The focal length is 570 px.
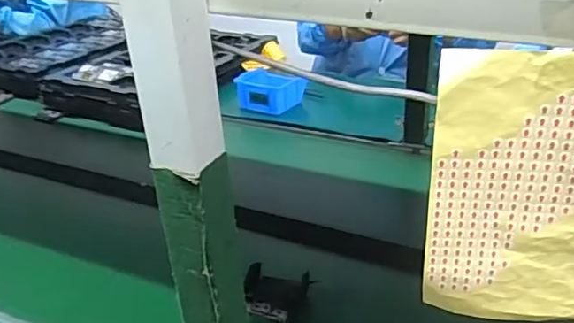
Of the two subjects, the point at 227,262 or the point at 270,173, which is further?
the point at 270,173

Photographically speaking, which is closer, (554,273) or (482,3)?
(482,3)

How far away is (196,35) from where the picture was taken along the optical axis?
1.245 feet

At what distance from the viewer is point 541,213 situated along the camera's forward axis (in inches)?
13.33

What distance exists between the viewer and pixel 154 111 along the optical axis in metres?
0.40

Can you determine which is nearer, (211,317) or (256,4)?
(256,4)

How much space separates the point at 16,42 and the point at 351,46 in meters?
0.97

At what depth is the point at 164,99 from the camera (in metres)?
0.39

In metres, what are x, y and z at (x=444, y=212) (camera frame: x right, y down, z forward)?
(0.098, 0.032, 0.350)

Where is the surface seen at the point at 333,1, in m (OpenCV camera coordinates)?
(0.028, -0.094, 0.341)

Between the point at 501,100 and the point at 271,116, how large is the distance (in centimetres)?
98.1

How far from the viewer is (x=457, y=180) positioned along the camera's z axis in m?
0.34

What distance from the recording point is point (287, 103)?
128.7 cm

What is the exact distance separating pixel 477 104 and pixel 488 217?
0.246 feet

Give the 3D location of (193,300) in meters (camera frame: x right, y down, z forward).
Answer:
(-0.078, 0.116, 0.471)

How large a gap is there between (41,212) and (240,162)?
785mm

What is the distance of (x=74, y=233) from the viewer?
1616 millimetres

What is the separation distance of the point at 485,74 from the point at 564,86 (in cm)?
4.2

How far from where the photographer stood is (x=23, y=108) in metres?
1.38

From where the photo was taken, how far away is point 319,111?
55.34 inches

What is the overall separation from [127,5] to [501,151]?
0.801ft

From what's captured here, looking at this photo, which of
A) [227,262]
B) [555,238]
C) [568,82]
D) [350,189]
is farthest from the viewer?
[350,189]

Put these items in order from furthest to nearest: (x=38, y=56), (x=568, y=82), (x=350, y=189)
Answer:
1. (x=38, y=56)
2. (x=350, y=189)
3. (x=568, y=82)
